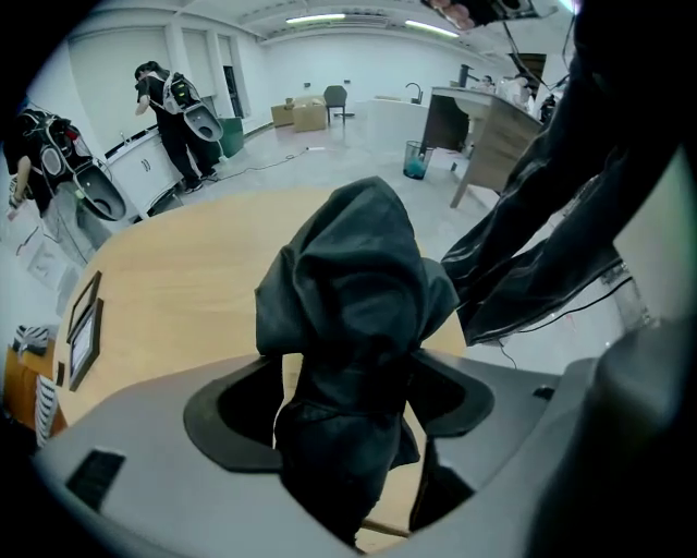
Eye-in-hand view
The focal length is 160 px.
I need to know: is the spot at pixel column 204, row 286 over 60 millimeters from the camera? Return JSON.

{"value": true}

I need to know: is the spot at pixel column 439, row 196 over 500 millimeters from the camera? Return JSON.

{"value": true}

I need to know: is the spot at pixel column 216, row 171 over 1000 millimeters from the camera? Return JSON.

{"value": true}

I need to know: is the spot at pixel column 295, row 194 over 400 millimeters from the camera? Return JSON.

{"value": false}

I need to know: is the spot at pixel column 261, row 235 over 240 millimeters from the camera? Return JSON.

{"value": false}

